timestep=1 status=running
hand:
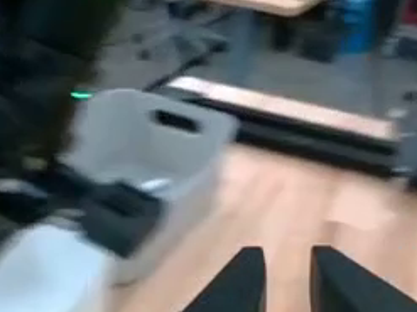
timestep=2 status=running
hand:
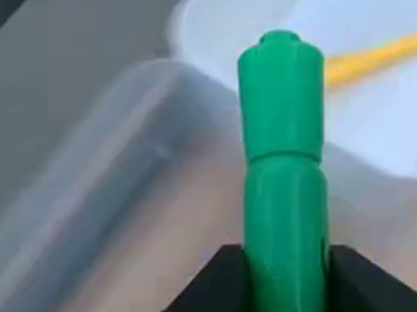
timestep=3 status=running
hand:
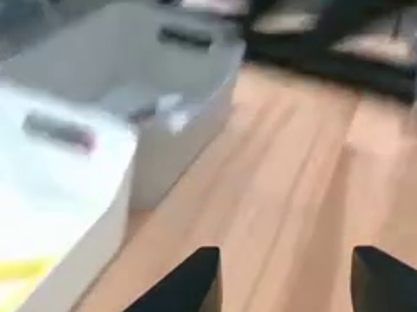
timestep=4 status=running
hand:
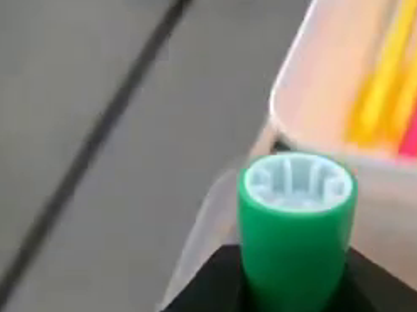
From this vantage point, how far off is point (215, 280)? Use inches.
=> I'd say 3.4 inches.
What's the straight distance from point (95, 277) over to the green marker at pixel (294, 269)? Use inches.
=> About 51.6 inches apart.
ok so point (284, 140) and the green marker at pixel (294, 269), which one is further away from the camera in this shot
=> It's point (284, 140).
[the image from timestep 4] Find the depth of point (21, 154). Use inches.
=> 66.5 inches.
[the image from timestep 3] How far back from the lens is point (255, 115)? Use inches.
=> Roughly 21.3 inches from the viewpoint.
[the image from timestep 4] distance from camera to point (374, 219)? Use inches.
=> It's about 9.3 inches away.
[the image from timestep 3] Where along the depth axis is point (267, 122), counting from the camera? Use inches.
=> Maybe 21.0 inches.
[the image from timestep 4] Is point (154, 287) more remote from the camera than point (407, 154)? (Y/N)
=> Y
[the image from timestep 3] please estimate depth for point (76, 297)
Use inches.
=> It's about 13.1 inches away.
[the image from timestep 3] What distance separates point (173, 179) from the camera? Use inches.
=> Close to 17.1 inches.
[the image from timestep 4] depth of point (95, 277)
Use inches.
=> Its depth is about 52.5 inches.
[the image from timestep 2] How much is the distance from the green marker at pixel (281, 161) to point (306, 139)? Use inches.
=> ~0.3 inches
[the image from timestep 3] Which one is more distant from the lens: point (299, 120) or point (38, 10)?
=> Point (38, 10) is more distant.
